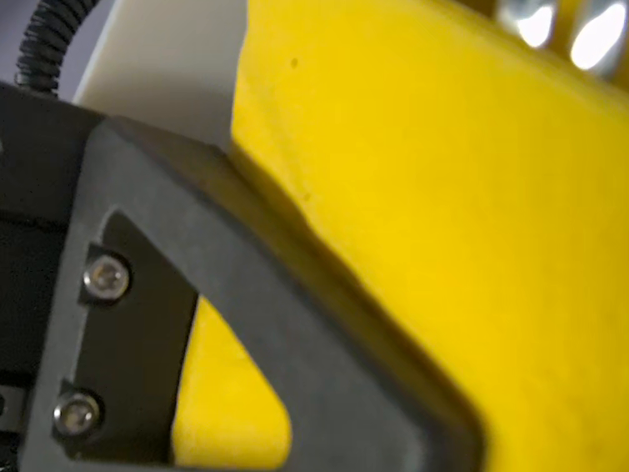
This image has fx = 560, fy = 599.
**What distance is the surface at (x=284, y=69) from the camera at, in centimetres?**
approx. 6.9 centimetres

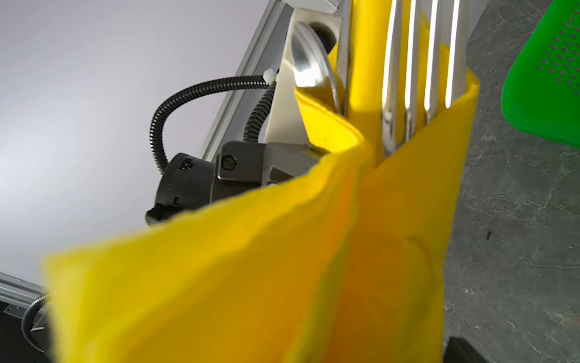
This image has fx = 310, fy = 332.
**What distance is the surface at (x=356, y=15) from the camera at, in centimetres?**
approx. 10.1 centimetres

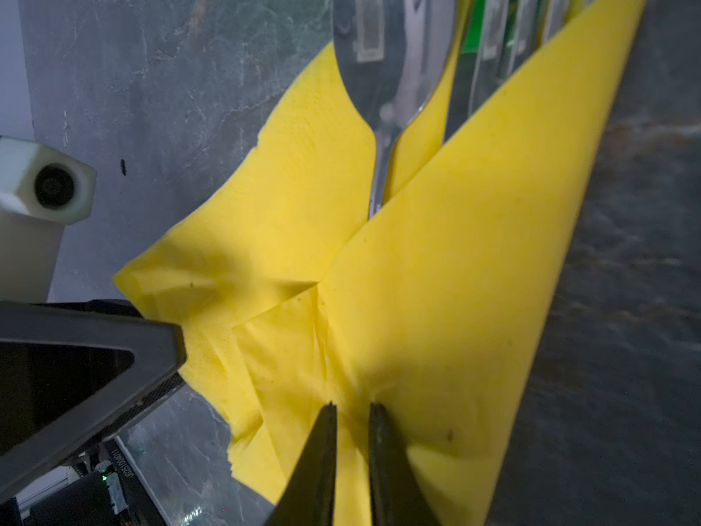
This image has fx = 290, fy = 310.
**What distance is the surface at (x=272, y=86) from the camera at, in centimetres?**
approx. 11.3 centimetres

